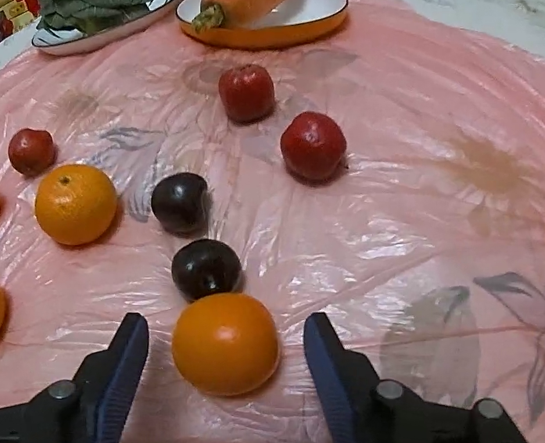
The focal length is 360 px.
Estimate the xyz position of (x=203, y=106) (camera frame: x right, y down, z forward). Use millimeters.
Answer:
(-44, -75, 223)

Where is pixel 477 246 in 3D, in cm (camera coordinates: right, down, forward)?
(10.0, 1.2, 15.3)

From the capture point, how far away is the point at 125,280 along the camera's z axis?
147 millimetres

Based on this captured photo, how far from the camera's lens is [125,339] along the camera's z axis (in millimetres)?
95

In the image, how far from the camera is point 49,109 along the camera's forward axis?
0.232 metres

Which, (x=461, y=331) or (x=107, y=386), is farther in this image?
(x=461, y=331)

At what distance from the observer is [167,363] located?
0.124 metres

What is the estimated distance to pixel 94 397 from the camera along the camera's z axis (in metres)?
0.070

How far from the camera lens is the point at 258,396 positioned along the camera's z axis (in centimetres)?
11.6

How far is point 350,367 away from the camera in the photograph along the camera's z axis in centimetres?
8.9

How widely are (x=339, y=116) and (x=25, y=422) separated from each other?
20.9cm

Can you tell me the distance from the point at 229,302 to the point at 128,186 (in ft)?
0.338

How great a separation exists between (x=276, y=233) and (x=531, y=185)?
160mm

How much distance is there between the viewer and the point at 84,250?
0.533ft

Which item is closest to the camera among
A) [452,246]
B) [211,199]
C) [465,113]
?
[452,246]

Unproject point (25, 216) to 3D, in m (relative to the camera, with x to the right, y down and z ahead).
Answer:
(-0.145, -0.004, 0.175)

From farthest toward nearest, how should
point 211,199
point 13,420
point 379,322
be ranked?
point 211,199 > point 379,322 > point 13,420

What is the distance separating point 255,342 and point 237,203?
0.260ft

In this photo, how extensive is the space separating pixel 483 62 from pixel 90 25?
0.375 m

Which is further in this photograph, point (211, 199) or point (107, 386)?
point (211, 199)

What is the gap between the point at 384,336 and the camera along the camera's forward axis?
129 mm

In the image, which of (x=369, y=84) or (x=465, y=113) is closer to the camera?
(x=465, y=113)

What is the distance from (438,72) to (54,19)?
14.55 inches
